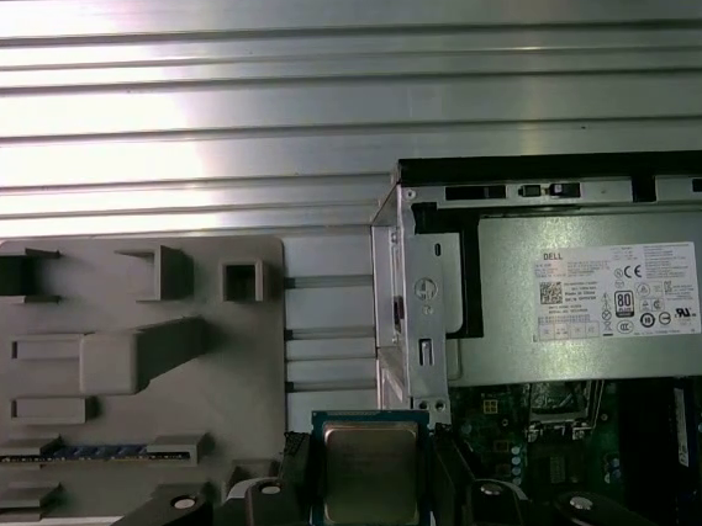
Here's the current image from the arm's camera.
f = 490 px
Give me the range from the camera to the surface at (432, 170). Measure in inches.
8 in.
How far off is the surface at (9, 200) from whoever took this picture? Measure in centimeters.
37 cm.
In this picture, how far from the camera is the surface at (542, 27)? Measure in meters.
0.39 m.
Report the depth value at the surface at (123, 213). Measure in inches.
15 in.
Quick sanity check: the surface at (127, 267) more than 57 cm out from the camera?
No.
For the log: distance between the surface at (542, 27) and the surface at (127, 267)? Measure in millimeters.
381 mm.
